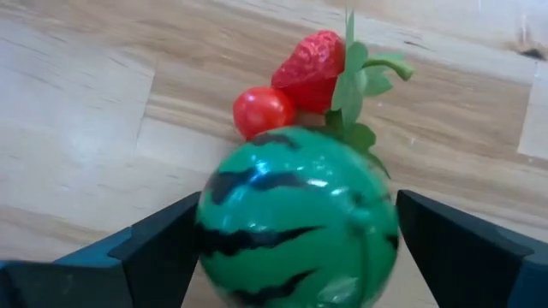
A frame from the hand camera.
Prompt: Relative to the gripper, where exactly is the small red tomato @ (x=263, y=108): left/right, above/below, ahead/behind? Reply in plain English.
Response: 0.6 inches to the left, 1.4 inches up and 0.4 inches forward, relative to the hand.

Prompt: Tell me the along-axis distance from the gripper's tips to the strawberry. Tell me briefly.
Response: 0.4 inches more.

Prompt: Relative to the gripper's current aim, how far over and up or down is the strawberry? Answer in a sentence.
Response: Slide 0.0 inches to the left and 1.8 inches up.

